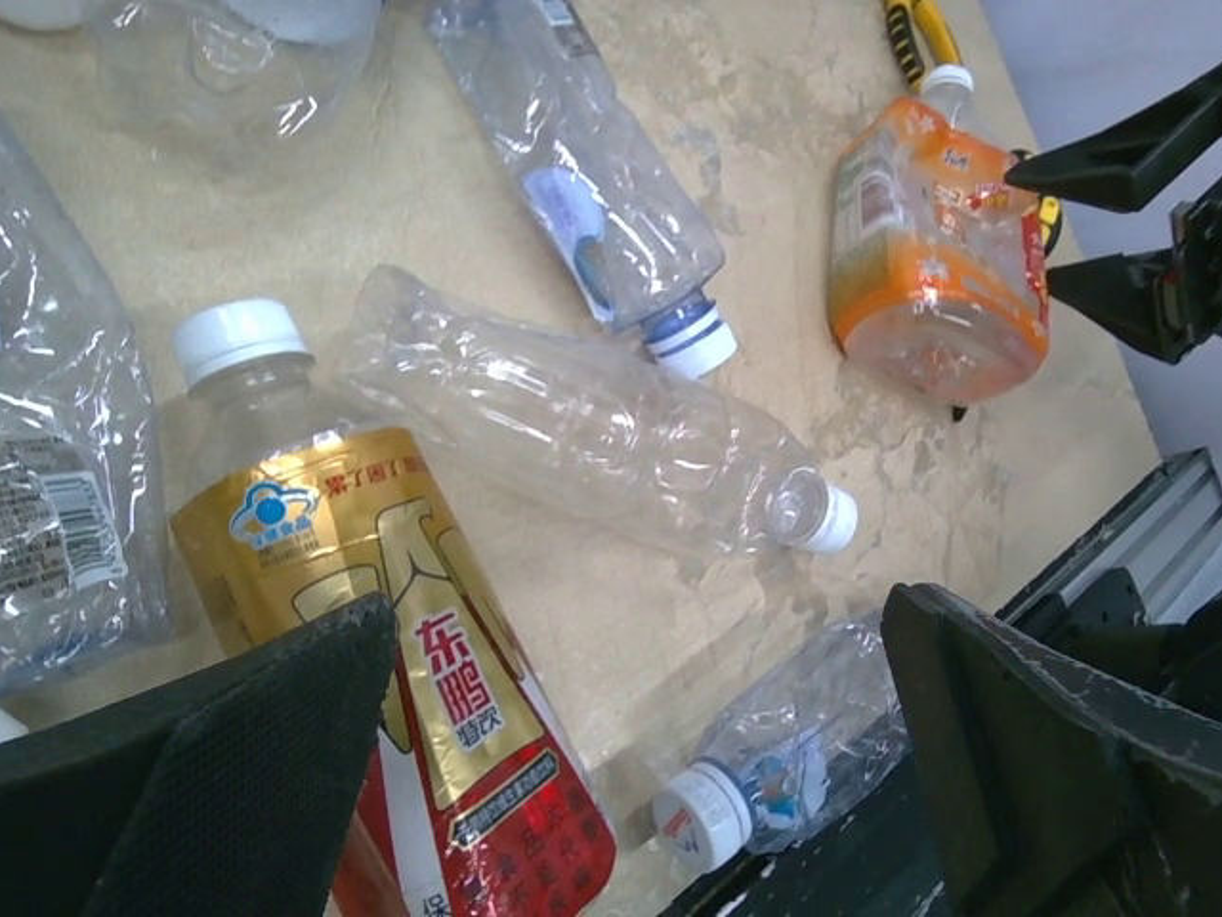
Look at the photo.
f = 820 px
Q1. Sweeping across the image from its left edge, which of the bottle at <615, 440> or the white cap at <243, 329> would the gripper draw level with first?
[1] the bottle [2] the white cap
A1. [2] the white cap

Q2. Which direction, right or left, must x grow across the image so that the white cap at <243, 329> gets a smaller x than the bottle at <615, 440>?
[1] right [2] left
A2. [1] right

